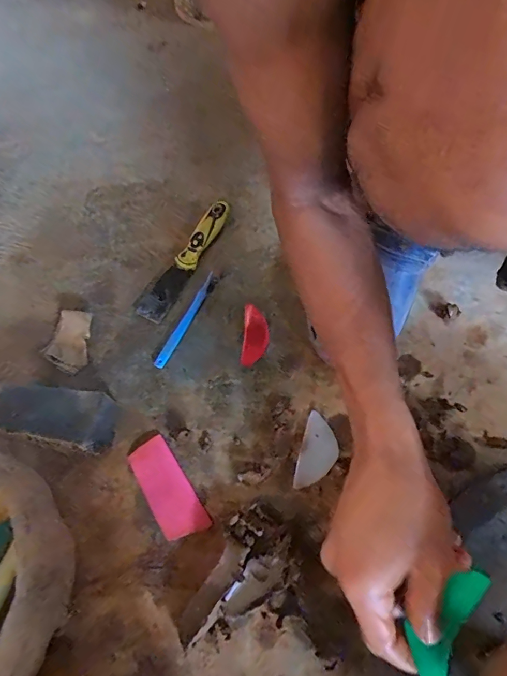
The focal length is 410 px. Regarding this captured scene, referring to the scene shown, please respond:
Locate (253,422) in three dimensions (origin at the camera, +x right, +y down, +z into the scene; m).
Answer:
(0.000, 0.094, 0.458)

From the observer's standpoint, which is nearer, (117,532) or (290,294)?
(117,532)

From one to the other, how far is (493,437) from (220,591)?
32.0cm

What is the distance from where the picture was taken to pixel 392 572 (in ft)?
0.83

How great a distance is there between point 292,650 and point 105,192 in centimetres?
58.9

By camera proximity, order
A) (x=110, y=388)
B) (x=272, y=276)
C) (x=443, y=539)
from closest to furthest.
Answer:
1. (x=443, y=539)
2. (x=110, y=388)
3. (x=272, y=276)

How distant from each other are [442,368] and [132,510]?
377mm

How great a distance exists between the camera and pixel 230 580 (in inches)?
14.93

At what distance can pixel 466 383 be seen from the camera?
464mm

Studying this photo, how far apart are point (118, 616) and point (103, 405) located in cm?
19.7

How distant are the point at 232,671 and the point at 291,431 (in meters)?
0.22

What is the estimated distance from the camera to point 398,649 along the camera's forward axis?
0.869ft

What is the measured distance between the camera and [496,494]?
13.43 inches

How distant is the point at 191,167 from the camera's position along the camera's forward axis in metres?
0.59

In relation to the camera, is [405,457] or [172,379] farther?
[172,379]

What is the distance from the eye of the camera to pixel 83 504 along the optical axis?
426 mm

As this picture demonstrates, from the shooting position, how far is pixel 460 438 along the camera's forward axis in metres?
0.44

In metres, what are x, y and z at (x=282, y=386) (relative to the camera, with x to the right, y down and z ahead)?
(0.033, 0.056, 0.474)

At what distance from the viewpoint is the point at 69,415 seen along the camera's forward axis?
1.363 ft

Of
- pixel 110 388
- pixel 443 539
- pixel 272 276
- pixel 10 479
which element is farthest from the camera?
pixel 272 276

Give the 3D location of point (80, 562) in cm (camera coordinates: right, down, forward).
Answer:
(-17.0, 22.1, 40.4)

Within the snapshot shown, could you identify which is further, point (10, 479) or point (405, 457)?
point (10, 479)

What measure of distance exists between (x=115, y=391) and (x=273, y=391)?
0.602ft
